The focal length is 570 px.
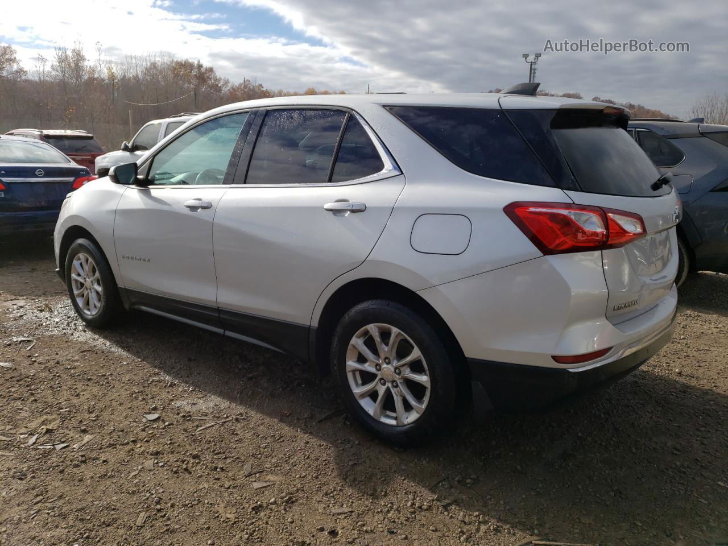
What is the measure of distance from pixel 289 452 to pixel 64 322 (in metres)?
2.91

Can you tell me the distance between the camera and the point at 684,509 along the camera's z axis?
8.13 feet

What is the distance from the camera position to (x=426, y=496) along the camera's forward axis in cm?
259

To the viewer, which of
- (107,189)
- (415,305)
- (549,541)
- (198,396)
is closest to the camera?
(549,541)

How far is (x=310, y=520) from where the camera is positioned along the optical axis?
95.6 inches

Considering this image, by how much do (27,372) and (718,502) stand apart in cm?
409

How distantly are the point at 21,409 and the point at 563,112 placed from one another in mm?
3389

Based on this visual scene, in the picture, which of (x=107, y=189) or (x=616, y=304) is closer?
(x=616, y=304)

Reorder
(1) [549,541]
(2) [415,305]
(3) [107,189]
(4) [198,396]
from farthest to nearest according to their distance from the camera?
(3) [107,189]
(4) [198,396]
(2) [415,305]
(1) [549,541]

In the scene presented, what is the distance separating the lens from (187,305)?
12.5ft

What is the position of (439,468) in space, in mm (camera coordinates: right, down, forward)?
(374, 966, 2793)

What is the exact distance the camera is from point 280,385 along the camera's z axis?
12.2 ft

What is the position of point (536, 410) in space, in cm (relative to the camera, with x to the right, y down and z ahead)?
(76, 61, 251)

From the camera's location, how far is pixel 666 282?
2.86 meters

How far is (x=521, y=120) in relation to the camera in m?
2.59

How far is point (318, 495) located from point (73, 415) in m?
1.63

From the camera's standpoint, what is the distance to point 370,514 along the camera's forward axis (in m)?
2.47

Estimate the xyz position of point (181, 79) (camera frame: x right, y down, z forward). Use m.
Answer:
(-19.33, -20.48, 60.09)

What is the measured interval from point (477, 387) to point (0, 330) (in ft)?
13.2

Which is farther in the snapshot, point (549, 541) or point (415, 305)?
point (415, 305)

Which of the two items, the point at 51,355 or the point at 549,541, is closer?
the point at 549,541

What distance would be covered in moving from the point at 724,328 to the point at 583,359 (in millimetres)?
3417

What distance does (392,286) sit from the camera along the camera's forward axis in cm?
279
